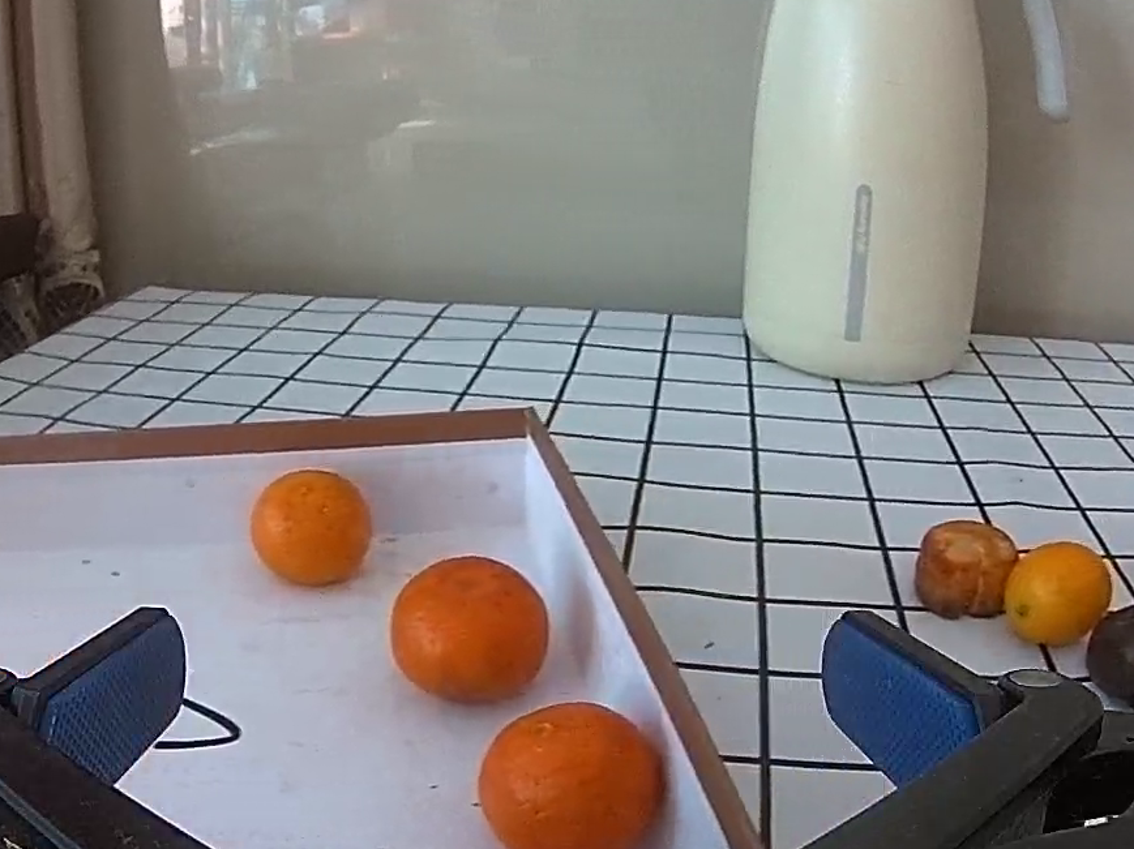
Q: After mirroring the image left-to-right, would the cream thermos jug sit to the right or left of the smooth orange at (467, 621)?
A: left
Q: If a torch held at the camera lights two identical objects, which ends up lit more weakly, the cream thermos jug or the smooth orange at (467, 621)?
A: the cream thermos jug
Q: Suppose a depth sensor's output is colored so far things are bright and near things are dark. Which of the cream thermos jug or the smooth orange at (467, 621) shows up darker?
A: the smooth orange
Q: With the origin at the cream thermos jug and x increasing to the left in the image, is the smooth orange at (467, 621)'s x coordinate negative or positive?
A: positive
